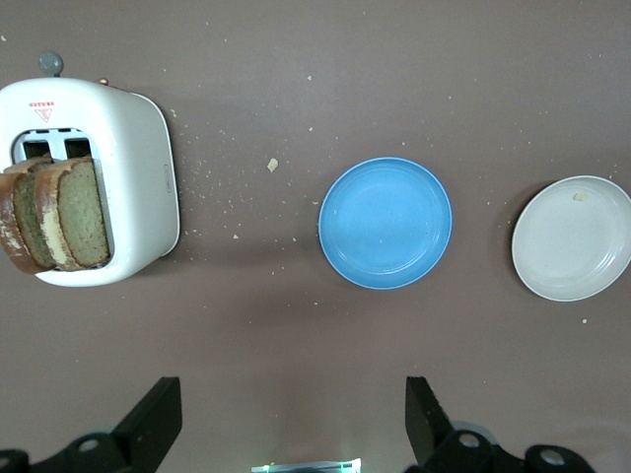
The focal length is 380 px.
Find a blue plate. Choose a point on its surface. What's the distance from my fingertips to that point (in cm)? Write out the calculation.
Where the fingertips would meet: pixel (294, 385), depth ≈ 16.4 cm
Blue plate: pixel (386, 209), depth ≈ 58.0 cm
Forward = object depth − fingertip depth = 58.0 − 16.4 = 41.6 cm
Right of the fingertips ≈ 11.4 cm
Down from the fingertips ≈ -11.0 cm
Straight-line distance = √(forward² + right² + down²) = √(41.6² + 11.4² + (-11.0)²) = 44.5 cm
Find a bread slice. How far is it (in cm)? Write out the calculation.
Position in the image: (66, 191)
Edge pixels: (60, 161), (80, 269)
Size in the image = √((80 − 60)² + (269 − 161)²) = 110 px
True size ≈ 10.5 cm
Depth = focal length × true size / size in the image = 380 × 10.5 / 110 = 36.3 cm
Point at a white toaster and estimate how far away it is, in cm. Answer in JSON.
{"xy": [64, 117], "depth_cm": 38.6}
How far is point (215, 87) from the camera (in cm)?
53.6
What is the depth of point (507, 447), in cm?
68.9
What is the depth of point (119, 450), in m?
0.10
